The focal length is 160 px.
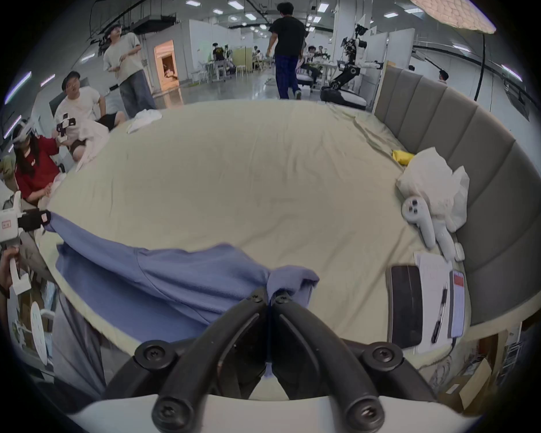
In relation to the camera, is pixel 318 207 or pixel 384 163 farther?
pixel 384 163

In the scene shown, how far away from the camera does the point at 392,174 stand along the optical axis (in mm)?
391

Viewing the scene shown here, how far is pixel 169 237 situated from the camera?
0.269 meters

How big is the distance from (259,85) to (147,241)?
448.7cm

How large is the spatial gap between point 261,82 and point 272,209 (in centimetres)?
483.6

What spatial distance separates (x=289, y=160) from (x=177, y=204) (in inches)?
11.28

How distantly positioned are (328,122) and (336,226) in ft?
1.644

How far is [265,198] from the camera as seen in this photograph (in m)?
0.327

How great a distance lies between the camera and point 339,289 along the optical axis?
0.223 m

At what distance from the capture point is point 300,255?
0.258 m

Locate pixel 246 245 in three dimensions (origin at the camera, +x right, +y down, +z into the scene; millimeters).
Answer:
(-41, 48, 267)

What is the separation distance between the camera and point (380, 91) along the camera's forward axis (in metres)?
0.598

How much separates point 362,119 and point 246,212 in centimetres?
75.8

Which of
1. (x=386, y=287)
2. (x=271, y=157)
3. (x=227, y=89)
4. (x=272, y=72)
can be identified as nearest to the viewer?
(x=386, y=287)

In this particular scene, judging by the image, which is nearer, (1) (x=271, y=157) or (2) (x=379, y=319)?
(2) (x=379, y=319)

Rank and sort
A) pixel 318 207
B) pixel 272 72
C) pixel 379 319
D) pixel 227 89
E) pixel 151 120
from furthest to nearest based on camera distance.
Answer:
1. pixel 272 72
2. pixel 227 89
3. pixel 151 120
4. pixel 318 207
5. pixel 379 319

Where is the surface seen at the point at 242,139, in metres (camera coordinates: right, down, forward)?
(-0.086, -0.239, 0.467)

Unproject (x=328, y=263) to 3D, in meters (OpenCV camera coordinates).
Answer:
(0.094, 0.076, 0.249)

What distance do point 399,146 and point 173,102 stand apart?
438.4cm

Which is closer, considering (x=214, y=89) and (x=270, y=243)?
(x=270, y=243)

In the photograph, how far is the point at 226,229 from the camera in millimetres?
284

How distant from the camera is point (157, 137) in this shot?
0.520 m

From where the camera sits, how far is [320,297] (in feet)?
0.712
